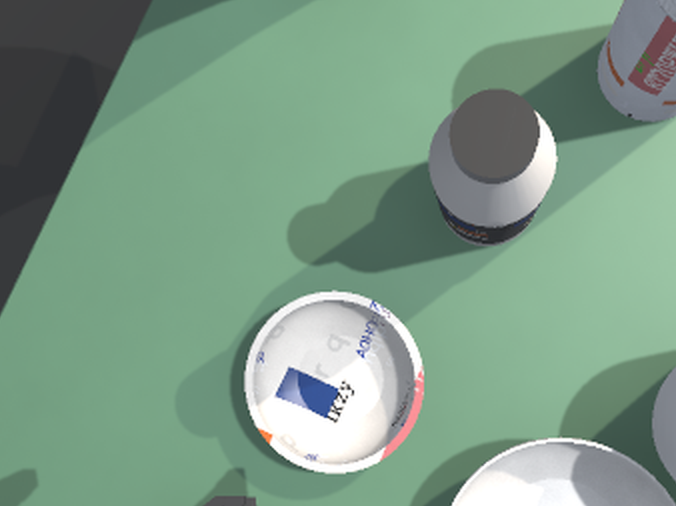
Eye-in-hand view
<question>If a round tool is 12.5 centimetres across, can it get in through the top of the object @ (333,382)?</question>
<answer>Nope.</answer>
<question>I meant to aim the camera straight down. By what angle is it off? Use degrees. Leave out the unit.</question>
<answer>10</answer>
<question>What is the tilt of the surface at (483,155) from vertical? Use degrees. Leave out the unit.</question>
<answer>90</answer>
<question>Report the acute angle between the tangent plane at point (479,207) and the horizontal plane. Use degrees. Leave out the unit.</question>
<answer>69</answer>
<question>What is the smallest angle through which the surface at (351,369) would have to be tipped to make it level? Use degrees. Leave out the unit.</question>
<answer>0</answer>
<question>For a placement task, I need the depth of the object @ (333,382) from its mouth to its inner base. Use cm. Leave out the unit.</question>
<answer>2.3</answer>
